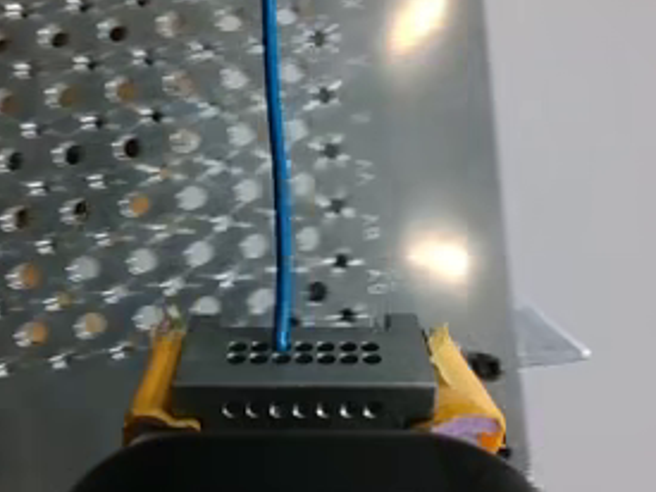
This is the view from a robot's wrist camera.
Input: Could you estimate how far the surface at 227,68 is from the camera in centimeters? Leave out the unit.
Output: 25.2
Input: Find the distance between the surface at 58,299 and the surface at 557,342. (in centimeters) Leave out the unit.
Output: 19.0
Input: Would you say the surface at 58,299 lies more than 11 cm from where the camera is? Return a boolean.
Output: true
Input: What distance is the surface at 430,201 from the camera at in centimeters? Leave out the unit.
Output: 26.4
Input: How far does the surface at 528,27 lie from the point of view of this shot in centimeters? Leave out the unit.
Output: 28.5
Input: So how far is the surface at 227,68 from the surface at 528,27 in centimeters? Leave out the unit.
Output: 11.9
